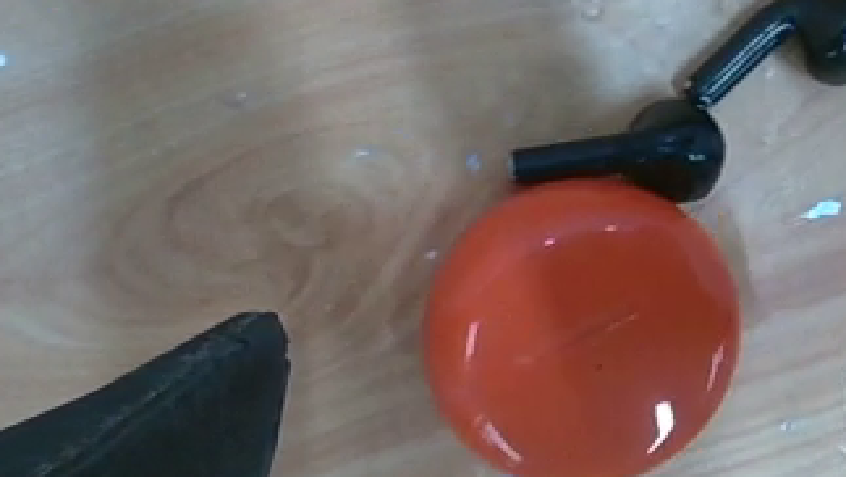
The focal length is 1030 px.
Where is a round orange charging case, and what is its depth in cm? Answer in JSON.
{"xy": [582, 328], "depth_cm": 14.9}
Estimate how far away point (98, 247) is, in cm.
15.1
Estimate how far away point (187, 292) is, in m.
0.156
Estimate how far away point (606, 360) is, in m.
0.150
